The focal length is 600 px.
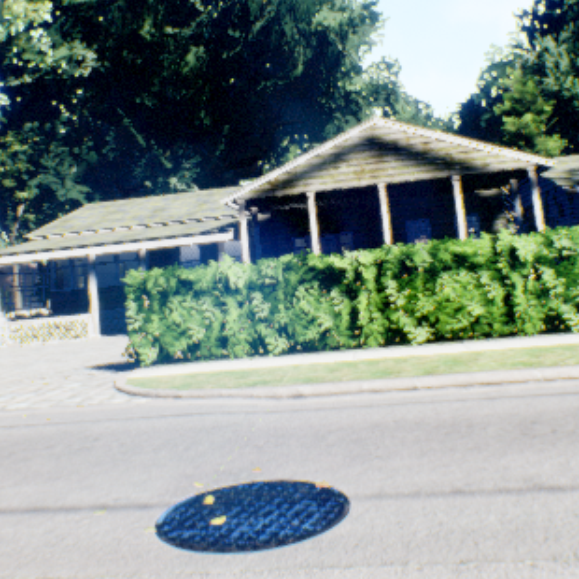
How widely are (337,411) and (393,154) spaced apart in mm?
15589

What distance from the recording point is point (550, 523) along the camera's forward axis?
322 cm

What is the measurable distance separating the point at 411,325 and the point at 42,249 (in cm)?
1634

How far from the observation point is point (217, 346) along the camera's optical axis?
36.0 feet

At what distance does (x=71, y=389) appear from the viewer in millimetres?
9379

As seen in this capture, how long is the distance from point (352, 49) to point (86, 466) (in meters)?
50.7

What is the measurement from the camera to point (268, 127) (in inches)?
2243

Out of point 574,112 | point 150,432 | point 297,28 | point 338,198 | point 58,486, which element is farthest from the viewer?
point 297,28

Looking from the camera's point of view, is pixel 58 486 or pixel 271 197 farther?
pixel 271 197

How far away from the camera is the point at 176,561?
3.20 meters

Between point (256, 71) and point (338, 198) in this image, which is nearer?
point (338, 198)

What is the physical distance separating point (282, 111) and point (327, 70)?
12.0 meters

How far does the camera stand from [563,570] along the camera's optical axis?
108 inches

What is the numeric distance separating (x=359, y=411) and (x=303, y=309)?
176 inches

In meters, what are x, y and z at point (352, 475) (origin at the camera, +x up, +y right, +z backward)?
(-1.22, 0.42, -4.29)

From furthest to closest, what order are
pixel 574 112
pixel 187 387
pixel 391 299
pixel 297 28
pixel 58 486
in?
pixel 297 28
pixel 574 112
pixel 391 299
pixel 187 387
pixel 58 486

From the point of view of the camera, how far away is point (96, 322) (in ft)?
73.9

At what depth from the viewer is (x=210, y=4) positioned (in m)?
53.1

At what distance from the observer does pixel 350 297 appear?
10.8 m

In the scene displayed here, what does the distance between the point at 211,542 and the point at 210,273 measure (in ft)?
26.3

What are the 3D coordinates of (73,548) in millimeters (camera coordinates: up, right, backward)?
(-1377, -1177, -3488)

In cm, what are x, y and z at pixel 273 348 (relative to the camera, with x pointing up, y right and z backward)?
(-97, -28, -1084)

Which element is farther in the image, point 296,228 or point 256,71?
point 256,71
